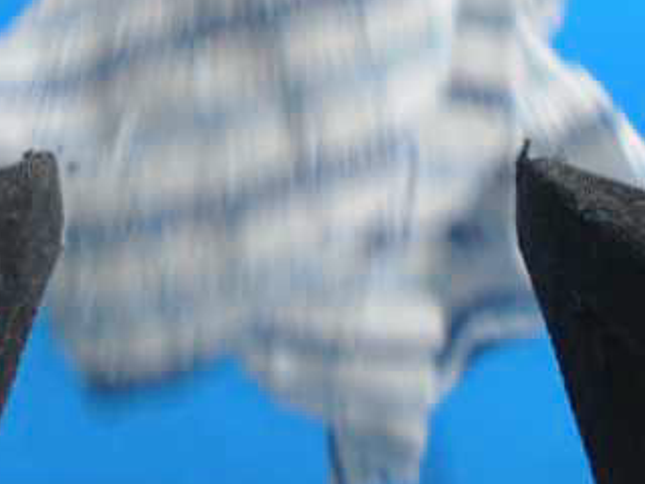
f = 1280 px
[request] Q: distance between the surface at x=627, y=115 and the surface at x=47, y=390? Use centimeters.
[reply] ~30.0 cm
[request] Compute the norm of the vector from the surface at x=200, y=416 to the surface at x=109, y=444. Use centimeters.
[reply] ~3.4 cm
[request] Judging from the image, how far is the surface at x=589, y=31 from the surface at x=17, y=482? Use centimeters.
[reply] ~37.5 cm
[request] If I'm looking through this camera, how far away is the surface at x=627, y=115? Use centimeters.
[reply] ~60.9 cm
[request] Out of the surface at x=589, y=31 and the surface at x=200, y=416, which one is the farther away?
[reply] the surface at x=589, y=31
